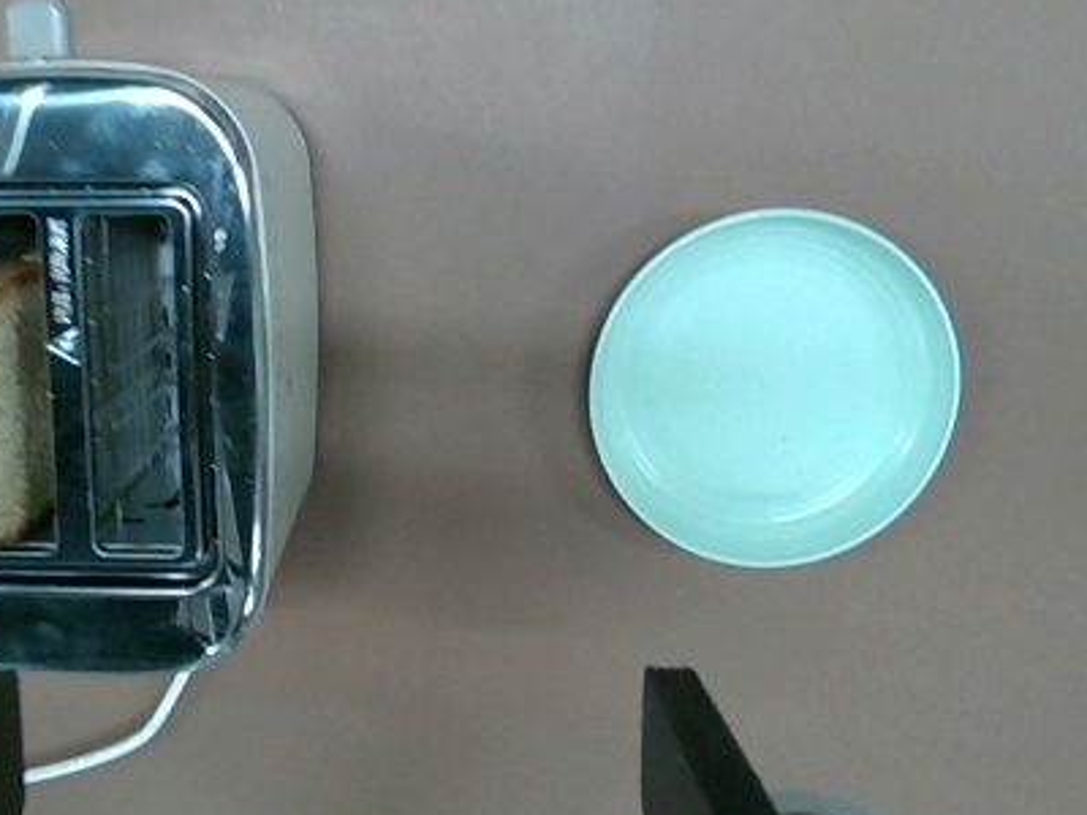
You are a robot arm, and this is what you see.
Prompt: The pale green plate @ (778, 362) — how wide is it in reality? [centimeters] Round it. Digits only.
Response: 20

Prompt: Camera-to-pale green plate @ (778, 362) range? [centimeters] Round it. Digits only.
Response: 58

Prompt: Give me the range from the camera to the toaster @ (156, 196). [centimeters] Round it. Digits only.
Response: 40

